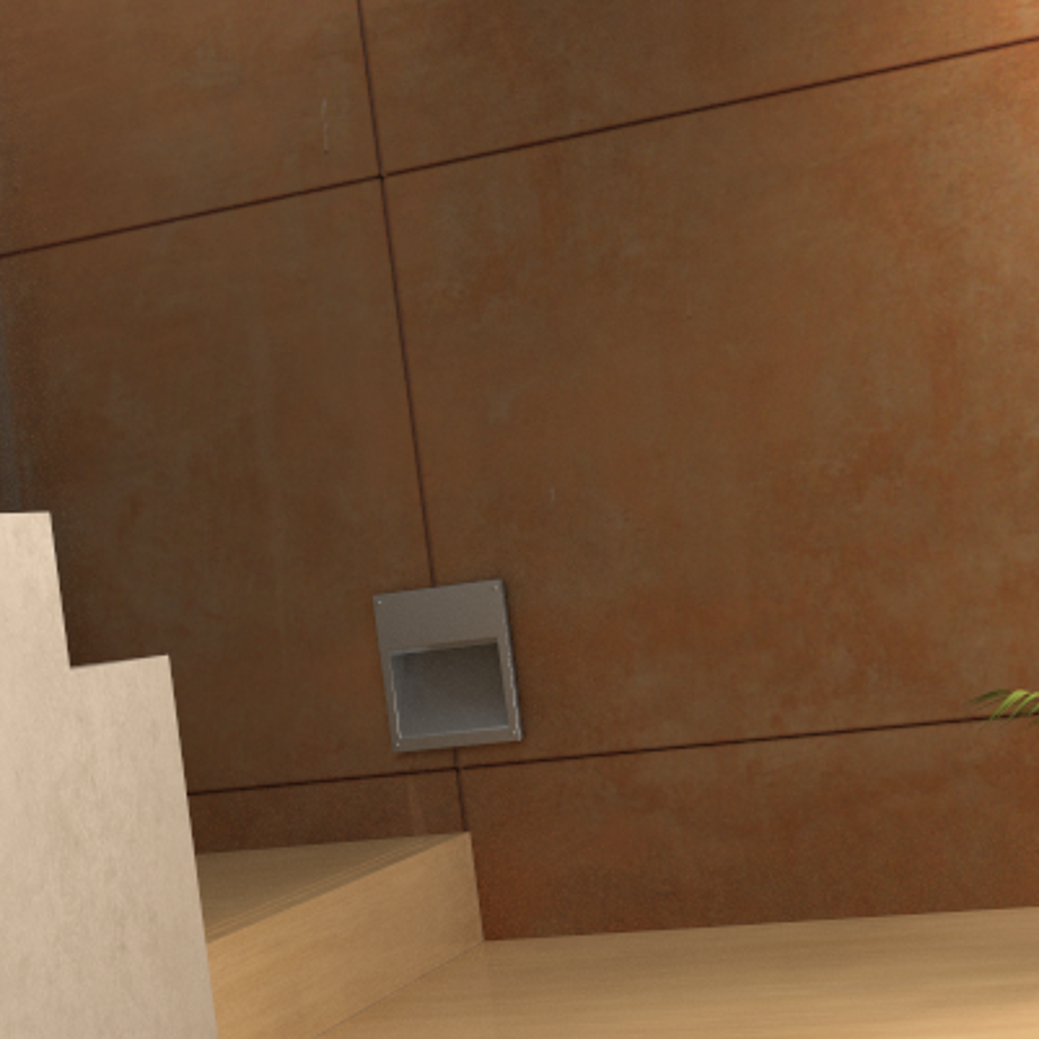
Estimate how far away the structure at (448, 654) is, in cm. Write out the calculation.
Edges: (438, 586), (457, 747)
Physical size: about 26.5 cm
Size in pixels = sqrt((457 - 438)^2 + (747 - 586)^2) = 162 px
Focal length: about 2300 px
Distance = focal length * physical size / size in pixels = 2300 * 26.5 / 162 = 376.2 cm
